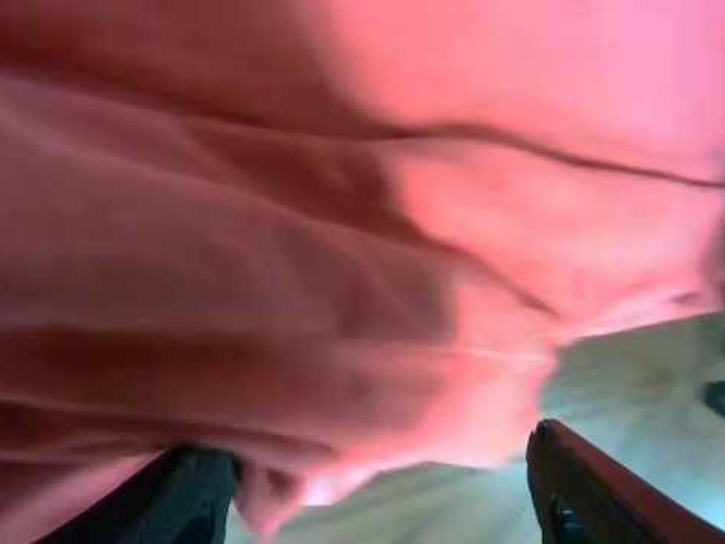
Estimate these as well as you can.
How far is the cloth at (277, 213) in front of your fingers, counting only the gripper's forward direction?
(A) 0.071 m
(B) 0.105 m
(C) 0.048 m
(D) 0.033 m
C
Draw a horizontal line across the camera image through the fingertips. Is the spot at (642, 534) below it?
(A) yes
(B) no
A
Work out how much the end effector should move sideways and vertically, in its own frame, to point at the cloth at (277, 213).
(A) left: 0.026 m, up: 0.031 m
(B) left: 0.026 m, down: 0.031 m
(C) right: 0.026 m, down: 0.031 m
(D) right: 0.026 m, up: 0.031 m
A
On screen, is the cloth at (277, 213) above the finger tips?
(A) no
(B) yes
B
